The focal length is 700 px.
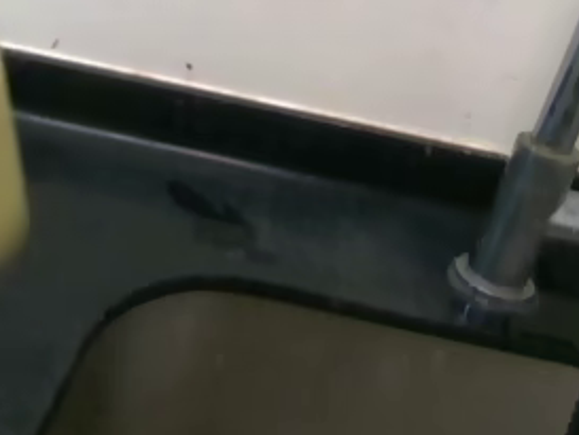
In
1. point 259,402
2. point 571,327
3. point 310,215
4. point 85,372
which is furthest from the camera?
point 310,215

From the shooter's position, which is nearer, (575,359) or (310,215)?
(575,359)

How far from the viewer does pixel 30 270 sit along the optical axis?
35.2cm

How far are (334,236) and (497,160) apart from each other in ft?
0.48

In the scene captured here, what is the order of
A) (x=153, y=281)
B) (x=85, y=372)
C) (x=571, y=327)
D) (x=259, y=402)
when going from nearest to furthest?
(x=85, y=372), (x=259, y=402), (x=153, y=281), (x=571, y=327)

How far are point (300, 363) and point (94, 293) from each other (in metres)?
0.11

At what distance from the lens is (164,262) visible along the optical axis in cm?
38.2

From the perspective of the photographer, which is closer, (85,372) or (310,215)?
(85,372)

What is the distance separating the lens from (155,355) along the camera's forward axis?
1.110 feet

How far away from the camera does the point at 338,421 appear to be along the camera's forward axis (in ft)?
1.11

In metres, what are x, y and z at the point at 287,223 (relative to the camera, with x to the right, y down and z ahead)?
(-0.002, 0.004, 0.445)

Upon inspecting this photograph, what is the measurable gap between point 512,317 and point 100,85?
0.31m

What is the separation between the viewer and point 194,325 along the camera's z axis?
360 mm

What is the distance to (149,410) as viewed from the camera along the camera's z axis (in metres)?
0.32

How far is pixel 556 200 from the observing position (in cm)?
39.5

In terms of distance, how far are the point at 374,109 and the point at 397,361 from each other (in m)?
0.20

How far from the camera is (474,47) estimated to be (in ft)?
1.60

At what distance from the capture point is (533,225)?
0.40 metres

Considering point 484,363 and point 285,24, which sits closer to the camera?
point 484,363

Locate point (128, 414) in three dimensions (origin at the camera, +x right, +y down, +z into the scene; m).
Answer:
(-0.072, 0.087, 0.311)

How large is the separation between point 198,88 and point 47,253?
0.18 metres

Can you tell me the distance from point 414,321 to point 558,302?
10.3cm

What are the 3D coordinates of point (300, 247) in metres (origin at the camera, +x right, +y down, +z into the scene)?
(0.005, 0.017, 0.427)
